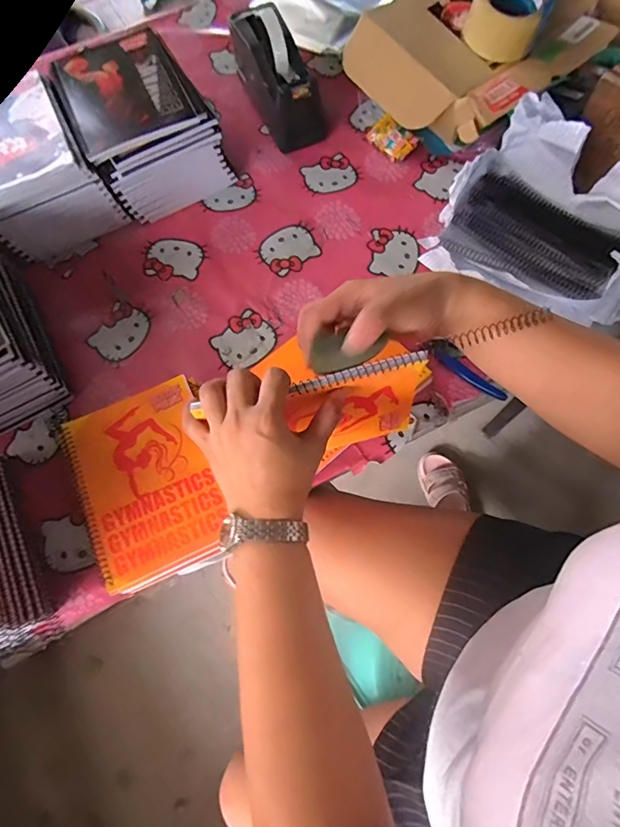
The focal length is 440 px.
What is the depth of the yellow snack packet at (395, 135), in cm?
66.6
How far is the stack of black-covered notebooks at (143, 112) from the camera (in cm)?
63.1
